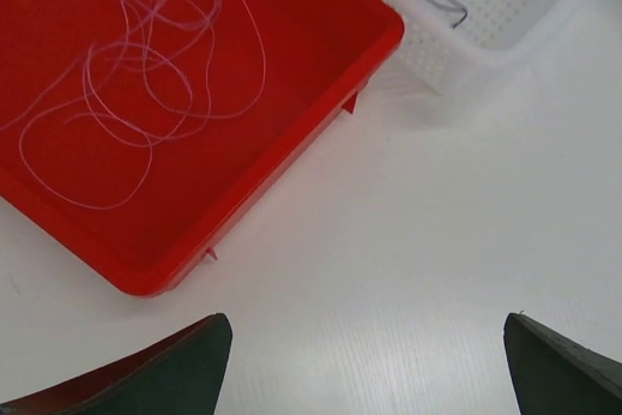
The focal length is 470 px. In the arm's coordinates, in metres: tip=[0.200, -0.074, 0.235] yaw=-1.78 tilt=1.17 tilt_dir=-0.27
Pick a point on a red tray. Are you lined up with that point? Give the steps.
Red tray: at (326, 32)
Spot straight below the gripper: (306, 375)
Error right in the image ≈ 0.006 m
Error up in the image ≈ 0.293 m
Image right, in the arm's axes = (cos(yaw), sin(yaw)) = (cos(-1.78), sin(-1.78)) = (-0.208, -0.978)
Image up, in the arm's axes = (-sin(yaw), cos(yaw)) = (0.978, -0.208)
Move = error right × image right + error up × image up = 0.006 × (-0.208, -0.978) + 0.293 × (0.978, -0.208) = (0.285, -0.067) m
New position = tip + move = (0.200, -0.074) + (0.285, -0.067) = (0.485, -0.141) m
Length of the move = √(0.285² + (-0.067)²) = 0.293 m
Lined up (within 0.02 m)? 0.293 ≥ 0.02, so no
